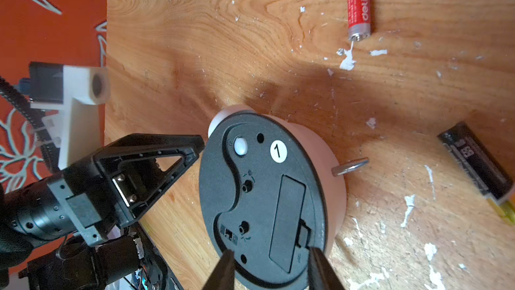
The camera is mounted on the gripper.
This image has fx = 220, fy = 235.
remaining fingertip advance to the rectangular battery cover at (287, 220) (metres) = 0.04
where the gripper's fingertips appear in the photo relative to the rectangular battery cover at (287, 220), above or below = below
